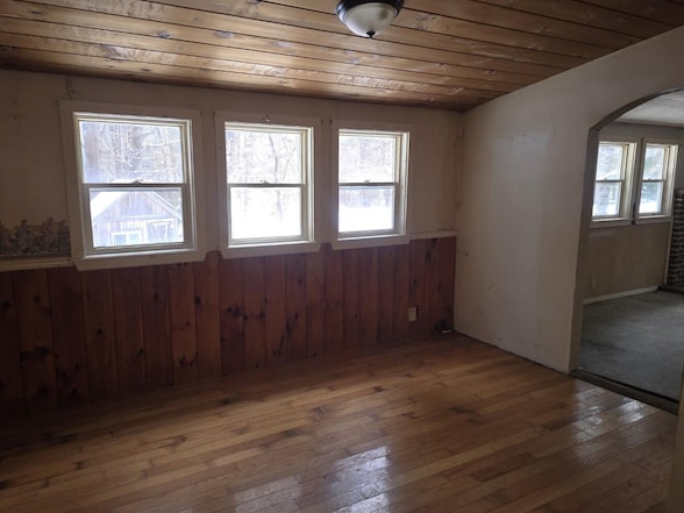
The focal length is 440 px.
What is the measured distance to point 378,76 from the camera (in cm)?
320

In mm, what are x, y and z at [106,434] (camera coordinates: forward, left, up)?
(2669, 1447, -1093)

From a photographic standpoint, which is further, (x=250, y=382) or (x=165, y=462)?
(x=250, y=382)

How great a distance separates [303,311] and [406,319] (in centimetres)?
113

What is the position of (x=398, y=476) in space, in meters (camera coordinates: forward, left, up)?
(2.29, -0.29, -1.14)

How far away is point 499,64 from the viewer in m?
3.18

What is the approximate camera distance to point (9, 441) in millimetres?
2579

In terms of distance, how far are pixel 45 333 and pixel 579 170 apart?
3.95 metres

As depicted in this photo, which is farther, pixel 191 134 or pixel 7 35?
pixel 191 134

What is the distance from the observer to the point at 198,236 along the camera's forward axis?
326 cm

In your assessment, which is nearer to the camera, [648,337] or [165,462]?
[165,462]

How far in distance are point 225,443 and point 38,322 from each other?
148 cm

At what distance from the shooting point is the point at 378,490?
218 cm

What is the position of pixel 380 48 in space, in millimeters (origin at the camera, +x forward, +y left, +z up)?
(2736, -239, 1286)

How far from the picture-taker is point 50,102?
107 inches

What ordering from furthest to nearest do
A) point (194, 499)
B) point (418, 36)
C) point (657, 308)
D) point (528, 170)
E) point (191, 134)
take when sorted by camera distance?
1. point (657, 308)
2. point (528, 170)
3. point (191, 134)
4. point (418, 36)
5. point (194, 499)

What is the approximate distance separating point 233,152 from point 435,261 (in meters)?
2.23

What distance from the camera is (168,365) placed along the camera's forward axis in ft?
10.8

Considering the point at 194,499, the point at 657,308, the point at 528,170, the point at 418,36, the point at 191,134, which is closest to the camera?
the point at 194,499

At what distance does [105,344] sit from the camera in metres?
3.06

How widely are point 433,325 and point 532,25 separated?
2.82 metres

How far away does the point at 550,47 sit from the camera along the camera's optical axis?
297 centimetres

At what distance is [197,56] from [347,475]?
2.53 metres
